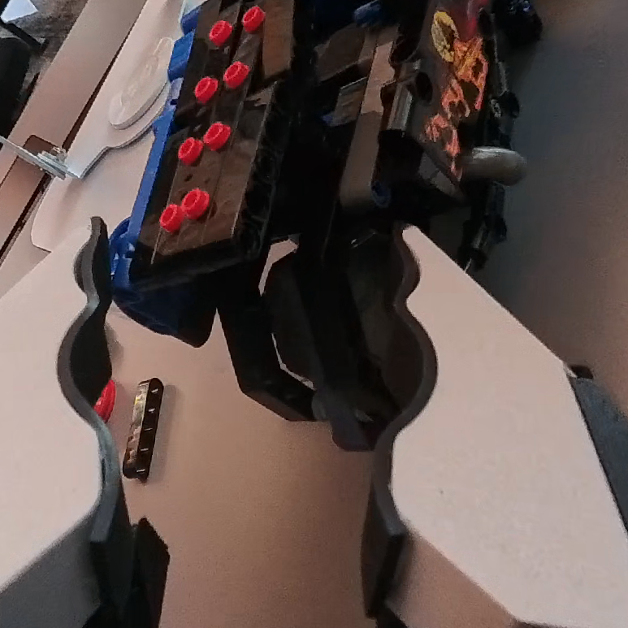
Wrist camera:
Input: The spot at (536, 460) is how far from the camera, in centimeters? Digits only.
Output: 8.2
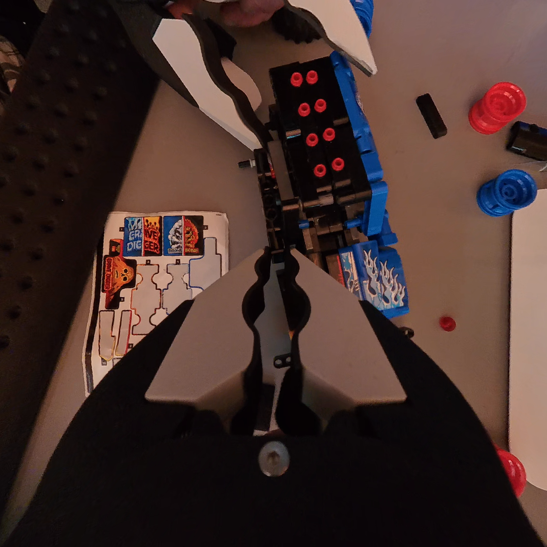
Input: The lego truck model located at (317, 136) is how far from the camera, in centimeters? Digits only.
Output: 13.2
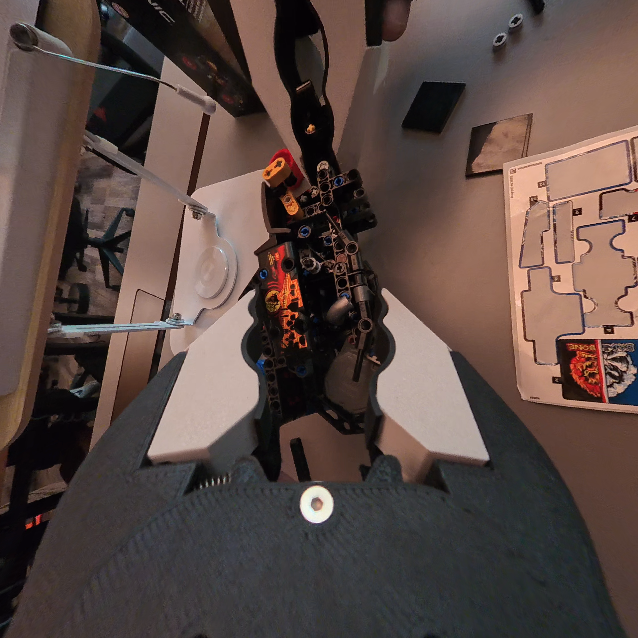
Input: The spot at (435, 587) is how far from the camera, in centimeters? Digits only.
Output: 4.0
